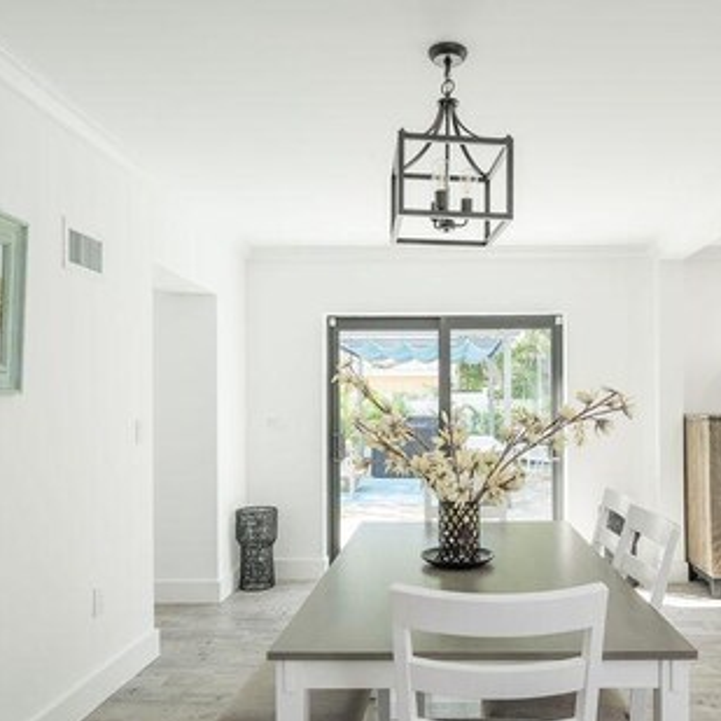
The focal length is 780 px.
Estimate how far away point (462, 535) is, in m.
2.557
